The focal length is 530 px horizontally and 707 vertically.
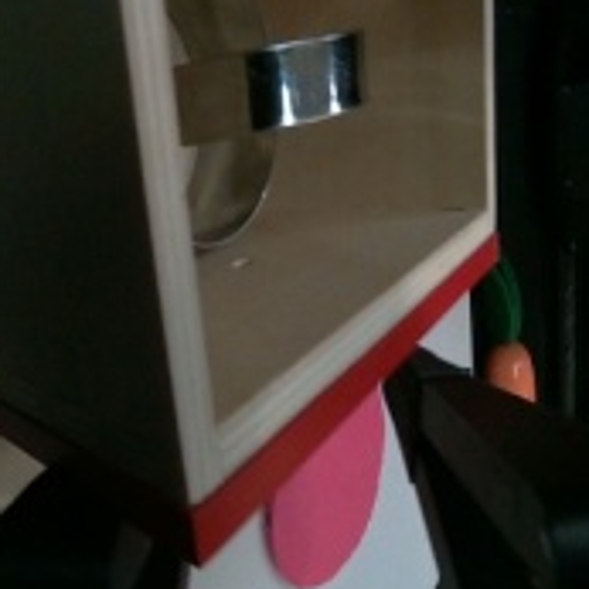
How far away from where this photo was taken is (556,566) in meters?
0.070

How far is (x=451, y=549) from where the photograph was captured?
110 mm

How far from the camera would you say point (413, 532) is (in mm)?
279

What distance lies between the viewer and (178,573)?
11.1 cm

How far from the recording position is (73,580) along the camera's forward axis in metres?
0.070

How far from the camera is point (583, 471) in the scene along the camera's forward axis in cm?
7.9

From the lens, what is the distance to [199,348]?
0.066 metres

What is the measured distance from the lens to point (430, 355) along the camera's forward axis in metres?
0.127

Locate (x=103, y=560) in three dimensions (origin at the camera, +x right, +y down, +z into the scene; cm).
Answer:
(-2.6, 2.7, 7.2)

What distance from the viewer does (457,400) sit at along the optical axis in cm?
10.5
